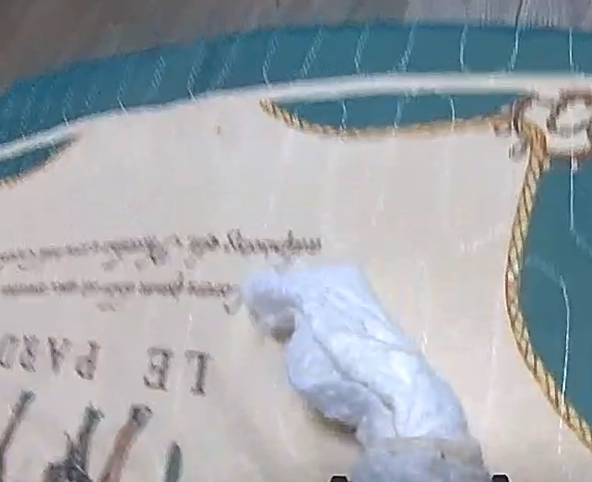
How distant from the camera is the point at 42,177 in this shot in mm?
253

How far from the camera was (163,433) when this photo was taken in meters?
0.167

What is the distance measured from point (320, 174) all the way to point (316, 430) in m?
0.083

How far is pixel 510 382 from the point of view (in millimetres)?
133

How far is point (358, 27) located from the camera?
21.5 cm

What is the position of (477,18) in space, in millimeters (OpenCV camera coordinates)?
(171, -237, 534)

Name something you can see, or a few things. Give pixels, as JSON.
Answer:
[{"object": "white tissue wad", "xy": [399, 458]}]

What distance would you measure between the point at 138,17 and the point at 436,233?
0.767 m

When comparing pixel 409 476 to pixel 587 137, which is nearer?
pixel 409 476

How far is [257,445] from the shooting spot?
153 mm

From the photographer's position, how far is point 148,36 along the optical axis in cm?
74.1

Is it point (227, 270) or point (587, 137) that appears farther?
point (227, 270)

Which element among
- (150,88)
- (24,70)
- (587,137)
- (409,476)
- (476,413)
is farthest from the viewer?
(24,70)

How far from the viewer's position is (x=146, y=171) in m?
0.222

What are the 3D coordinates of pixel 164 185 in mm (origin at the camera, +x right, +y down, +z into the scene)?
(-51, -22, 214)

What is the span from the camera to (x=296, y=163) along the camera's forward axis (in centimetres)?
19.3

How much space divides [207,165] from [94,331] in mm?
72

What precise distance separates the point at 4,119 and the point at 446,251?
26.8 cm
